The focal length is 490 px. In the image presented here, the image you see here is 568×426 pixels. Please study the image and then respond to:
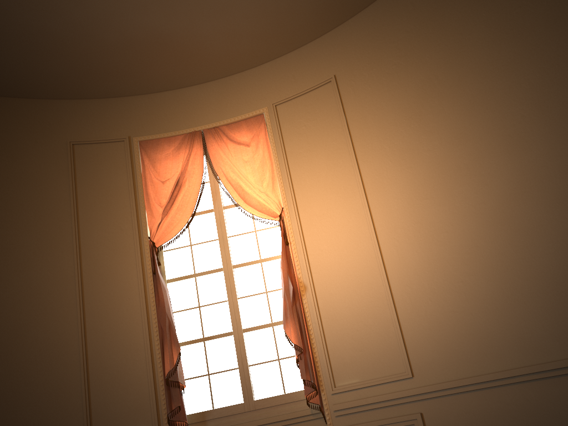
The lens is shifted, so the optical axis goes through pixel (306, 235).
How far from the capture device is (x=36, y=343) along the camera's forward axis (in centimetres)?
410

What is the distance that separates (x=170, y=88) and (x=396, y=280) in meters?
3.07

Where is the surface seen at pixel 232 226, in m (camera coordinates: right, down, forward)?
(-0.73, -0.10, 4.87)

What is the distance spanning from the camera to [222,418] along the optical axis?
171 inches

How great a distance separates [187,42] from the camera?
4553 mm

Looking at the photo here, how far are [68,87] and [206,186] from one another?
63.6 inches

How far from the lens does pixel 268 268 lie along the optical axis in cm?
472

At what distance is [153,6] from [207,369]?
3167 mm

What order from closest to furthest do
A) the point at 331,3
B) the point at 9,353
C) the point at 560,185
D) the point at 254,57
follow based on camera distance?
the point at 560,185 < the point at 9,353 < the point at 331,3 < the point at 254,57

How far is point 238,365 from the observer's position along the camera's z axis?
4.46 metres

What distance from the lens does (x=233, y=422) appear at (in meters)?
4.31

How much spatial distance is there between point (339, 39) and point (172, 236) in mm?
2467

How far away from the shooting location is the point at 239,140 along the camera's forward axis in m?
4.89

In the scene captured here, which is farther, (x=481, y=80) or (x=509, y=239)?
(x=481, y=80)

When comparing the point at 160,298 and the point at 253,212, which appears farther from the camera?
the point at 253,212

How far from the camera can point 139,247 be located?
4.57 metres

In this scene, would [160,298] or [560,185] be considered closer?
[560,185]

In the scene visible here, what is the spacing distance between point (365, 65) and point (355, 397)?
2924 mm

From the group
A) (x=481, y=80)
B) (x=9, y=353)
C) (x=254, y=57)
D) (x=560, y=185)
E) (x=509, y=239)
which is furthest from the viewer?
(x=254, y=57)

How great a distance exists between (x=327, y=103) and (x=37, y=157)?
9.14ft

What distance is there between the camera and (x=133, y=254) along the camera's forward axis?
4.56m

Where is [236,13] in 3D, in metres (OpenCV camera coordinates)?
(-0.62, -1.96, 4.33)

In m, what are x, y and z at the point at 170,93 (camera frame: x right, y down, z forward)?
(-1.43, -1.49, 5.14)
